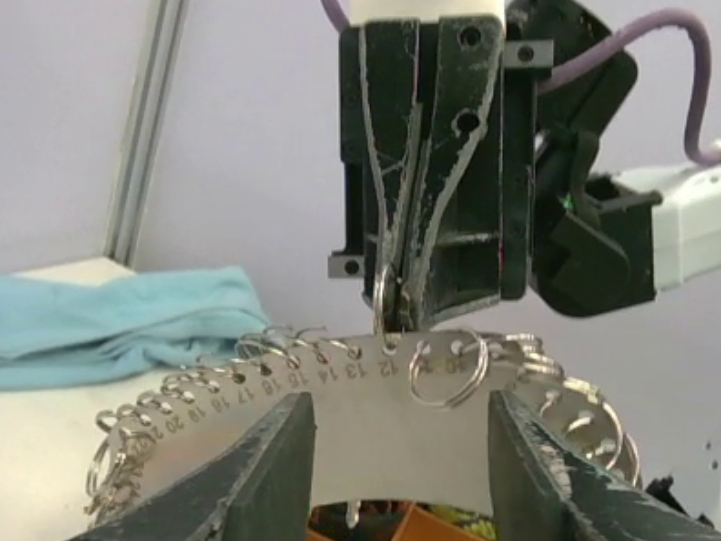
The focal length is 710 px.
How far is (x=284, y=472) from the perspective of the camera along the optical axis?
10.9 centimetres

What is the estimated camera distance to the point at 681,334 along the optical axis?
0.75 meters

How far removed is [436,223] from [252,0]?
2.528 ft

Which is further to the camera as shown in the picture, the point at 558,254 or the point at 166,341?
the point at 166,341

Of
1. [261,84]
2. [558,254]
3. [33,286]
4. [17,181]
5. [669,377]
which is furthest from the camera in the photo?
[261,84]

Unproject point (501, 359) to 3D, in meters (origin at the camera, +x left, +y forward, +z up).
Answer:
(-0.037, 0.184, -0.024)

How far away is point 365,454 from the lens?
0.20 meters

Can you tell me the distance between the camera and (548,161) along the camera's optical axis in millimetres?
340

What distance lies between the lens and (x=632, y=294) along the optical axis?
0.35 m

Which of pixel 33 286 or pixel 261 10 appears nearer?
pixel 33 286

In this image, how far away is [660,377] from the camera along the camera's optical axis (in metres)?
0.77

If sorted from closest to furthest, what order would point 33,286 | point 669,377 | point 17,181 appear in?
point 33,286 < point 669,377 < point 17,181

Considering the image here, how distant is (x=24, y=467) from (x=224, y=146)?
1.675ft

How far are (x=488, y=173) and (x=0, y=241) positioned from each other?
760 mm

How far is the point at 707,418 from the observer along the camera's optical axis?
75.3 cm

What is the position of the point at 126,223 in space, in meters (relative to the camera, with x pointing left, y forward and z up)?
(0.323, 1.013, 0.064)

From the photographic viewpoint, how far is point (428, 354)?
187 millimetres

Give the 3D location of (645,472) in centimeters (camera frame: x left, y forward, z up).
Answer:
(-33.1, 79.0, -23.4)

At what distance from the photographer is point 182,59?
37.41 inches

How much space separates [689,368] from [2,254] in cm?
80.0

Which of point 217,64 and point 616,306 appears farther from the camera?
point 217,64

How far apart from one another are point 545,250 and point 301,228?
1.984 feet

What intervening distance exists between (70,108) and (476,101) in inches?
29.66
